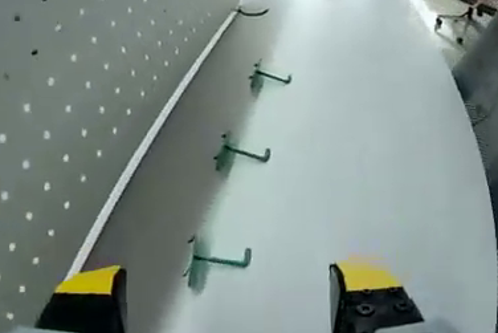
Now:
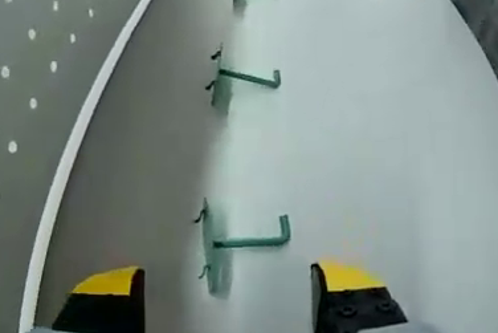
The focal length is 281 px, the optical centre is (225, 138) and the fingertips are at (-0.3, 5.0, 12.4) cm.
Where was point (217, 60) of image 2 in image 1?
[226, 138]
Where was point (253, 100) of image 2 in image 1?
[246, 169]
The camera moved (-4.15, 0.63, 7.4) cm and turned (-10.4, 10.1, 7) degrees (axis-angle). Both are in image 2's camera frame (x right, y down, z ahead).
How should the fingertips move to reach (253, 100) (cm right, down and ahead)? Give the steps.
Match in image 1: (246, 169)
Lens distortion: small
With the camera's turn undone = (246, 169) rotated by (10.4, -10.1, -7) degrees = (197, 118)
Disparity in x = 197 − 253 = -56 px
Pixels from centre = 197 − 225 = -28 px
Depth = (focal length × move right − pixels from centre × move ahead) / disparity = (281 × (-4.15) − (-28) × 7.4) / (-56) = (-1166.15 − (-207.2)) / (-56) = -958.95 / (-56) = 17.1 cm
Right of the camera = (x − centre x) × depth / focal length = (253 − 225) × 17.1 / 281 = 1.7 cm
Down from the camera = (y − centre y) × depth / focal length = (100 − 138) × 17.1 / 281 = -2.3 cm
Offset = (right, down, depth) − fingertips = (1.7, -2.3, 17.1) − (-0.3, 5.0, 12.4) = (2.0, -7.3, 4.7) cm
Between the fingers? no
